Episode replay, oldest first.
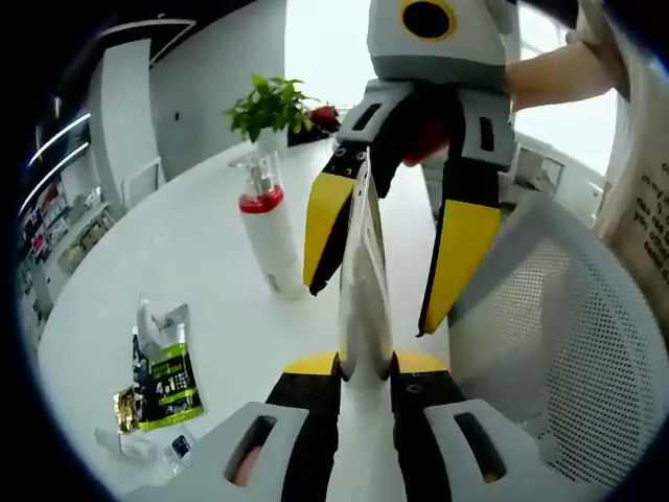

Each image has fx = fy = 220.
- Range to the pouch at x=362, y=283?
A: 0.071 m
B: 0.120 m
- A
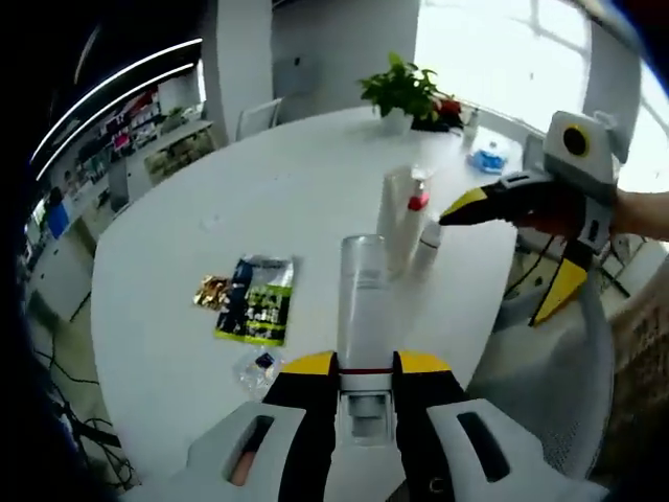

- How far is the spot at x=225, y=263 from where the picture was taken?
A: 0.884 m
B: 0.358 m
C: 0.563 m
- B
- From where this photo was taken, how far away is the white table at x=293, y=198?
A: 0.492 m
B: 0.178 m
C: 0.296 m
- A
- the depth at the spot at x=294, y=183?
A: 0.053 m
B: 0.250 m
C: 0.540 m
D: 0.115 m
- C
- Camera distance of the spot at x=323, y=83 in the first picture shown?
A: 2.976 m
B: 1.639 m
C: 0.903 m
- B
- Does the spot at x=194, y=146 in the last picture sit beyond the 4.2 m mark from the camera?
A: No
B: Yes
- A
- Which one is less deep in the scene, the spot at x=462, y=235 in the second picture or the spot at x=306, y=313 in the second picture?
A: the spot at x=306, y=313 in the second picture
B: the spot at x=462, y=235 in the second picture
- A
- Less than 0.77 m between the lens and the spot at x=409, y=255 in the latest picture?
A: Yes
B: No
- A
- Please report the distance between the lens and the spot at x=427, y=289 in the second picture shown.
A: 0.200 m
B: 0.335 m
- B
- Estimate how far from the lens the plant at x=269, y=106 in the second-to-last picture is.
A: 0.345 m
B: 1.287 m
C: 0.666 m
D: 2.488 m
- C
